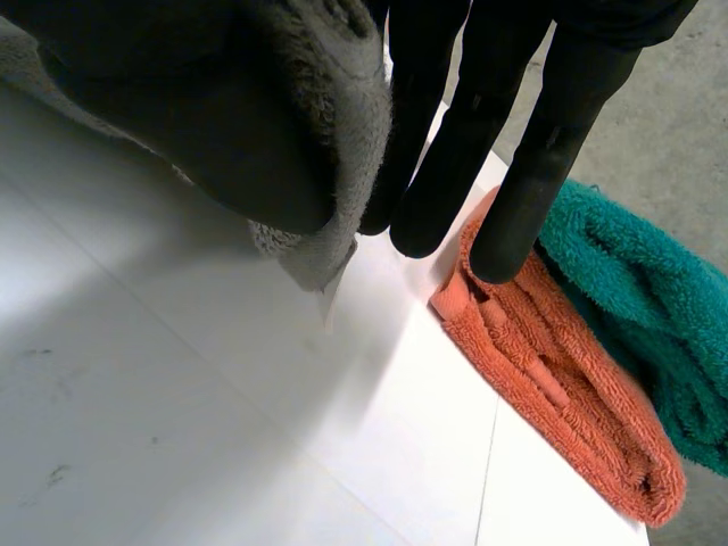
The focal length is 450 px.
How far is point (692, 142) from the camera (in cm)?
52.9
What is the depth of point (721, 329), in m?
0.191
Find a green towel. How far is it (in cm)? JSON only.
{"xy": [653, 300], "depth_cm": 20.4}
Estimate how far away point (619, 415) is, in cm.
23.8
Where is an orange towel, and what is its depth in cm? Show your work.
Location: (519, 330)
Edge pixels: (459, 244), (662, 524)
Apparent span = √((662 − 459)² + (524 − 244)²) = 346 px
Physical span ≈ 18.8 cm
Depth = focal length × physical span / apparent span = 450 × 18.8 / 346 = 24.5 cm
